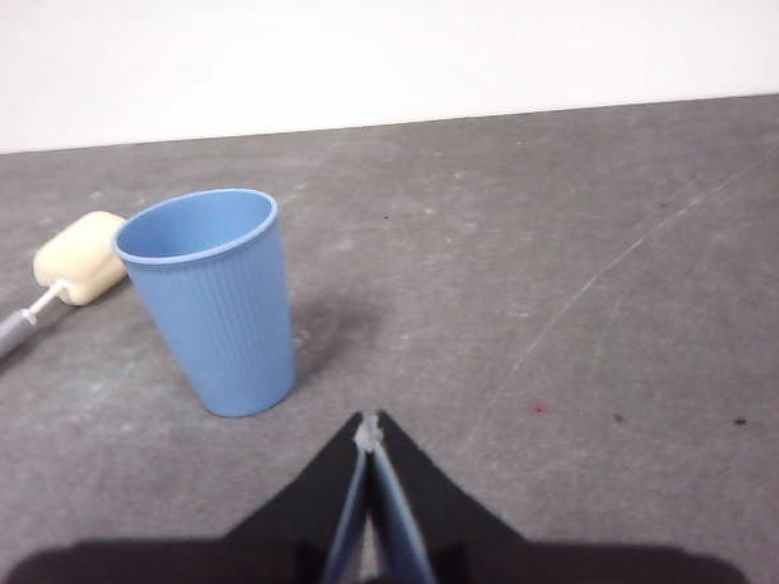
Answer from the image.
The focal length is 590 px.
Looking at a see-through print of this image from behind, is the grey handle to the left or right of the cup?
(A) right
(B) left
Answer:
A
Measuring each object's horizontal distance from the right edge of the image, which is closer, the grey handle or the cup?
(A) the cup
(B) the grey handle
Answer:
A
